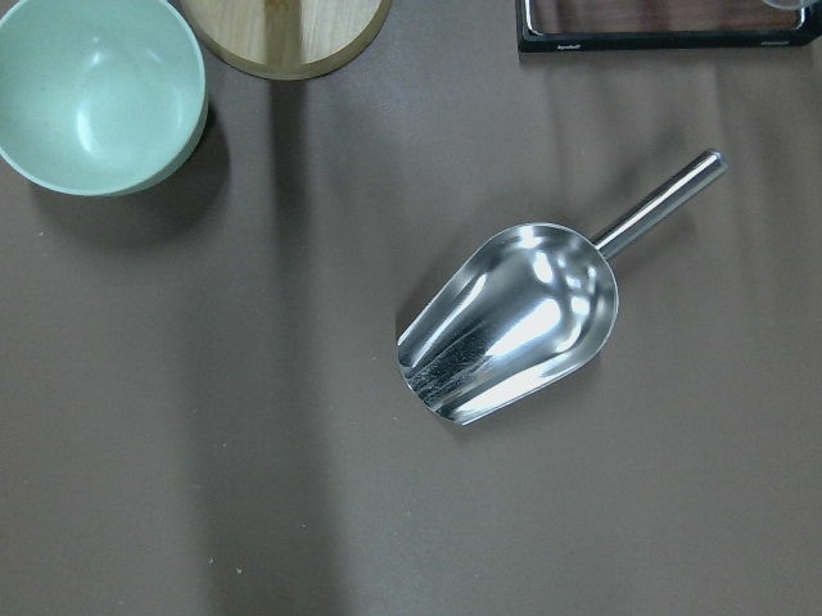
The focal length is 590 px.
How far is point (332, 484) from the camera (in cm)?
40.1
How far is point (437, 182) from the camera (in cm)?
41.5
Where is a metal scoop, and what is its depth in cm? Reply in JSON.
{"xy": [523, 315], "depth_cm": 39.3}
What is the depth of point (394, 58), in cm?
41.9
